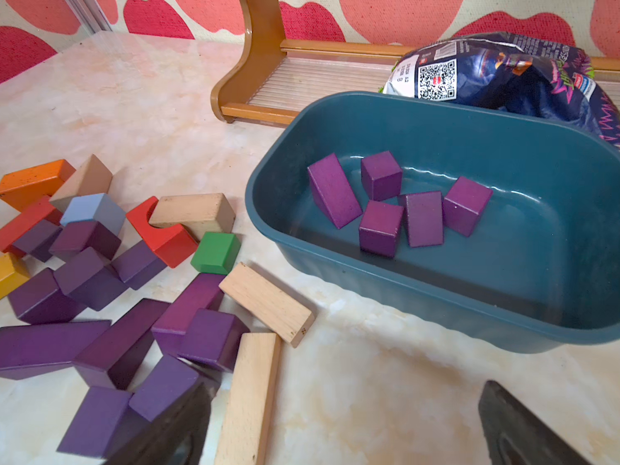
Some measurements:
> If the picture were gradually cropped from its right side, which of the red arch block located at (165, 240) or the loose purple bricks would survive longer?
the loose purple bricks
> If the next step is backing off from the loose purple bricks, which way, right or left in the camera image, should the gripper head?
right
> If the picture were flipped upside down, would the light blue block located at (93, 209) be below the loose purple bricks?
yes
